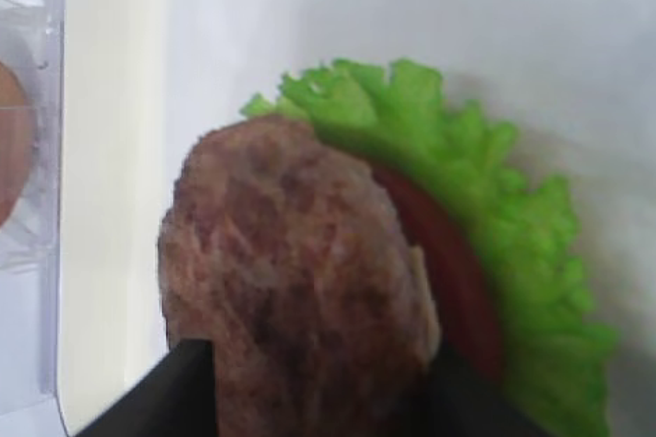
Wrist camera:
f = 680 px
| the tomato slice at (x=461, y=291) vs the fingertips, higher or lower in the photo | higher |
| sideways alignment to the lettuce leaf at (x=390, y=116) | 1.5 centimeters right |
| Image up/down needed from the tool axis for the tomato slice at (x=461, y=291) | up |
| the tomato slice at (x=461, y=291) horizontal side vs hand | right |
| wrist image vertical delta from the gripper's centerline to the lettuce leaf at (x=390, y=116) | 4.0 centimeters up |
